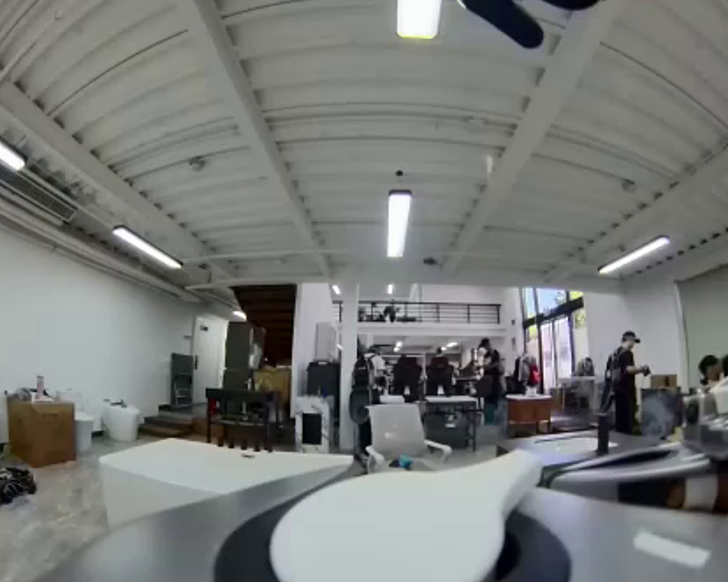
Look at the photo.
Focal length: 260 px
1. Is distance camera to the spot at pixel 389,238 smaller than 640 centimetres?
yes
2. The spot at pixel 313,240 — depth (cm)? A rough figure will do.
Roughly 330 centimetres.
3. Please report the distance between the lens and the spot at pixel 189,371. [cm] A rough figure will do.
The depth is 483 centimetres.
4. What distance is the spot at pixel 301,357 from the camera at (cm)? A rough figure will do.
434 centimetres or so.
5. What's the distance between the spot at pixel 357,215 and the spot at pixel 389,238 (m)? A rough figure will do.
Around 0.49 metres.
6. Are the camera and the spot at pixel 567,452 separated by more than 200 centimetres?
no
